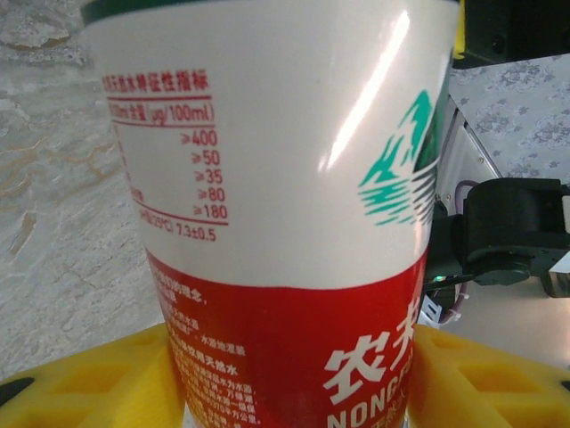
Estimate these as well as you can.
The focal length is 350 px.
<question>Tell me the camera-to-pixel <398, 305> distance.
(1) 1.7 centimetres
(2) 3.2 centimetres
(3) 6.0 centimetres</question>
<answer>3</answer>
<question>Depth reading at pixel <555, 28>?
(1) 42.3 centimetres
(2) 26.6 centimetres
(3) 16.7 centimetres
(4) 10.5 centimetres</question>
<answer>4</answer>
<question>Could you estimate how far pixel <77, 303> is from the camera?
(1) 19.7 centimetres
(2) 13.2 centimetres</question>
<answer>1</answer>
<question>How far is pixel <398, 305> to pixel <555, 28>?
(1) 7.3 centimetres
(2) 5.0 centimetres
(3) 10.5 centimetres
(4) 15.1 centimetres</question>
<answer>3</answer>
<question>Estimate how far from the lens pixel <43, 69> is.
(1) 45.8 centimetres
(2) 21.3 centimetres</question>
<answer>2</answer>
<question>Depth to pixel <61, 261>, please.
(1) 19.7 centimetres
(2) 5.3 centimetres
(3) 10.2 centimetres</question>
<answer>1</answer>
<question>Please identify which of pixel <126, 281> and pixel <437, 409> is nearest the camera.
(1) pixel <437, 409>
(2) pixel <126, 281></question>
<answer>1</answer>
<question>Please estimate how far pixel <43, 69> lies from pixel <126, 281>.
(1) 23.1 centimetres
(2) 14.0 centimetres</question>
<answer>2</answer>
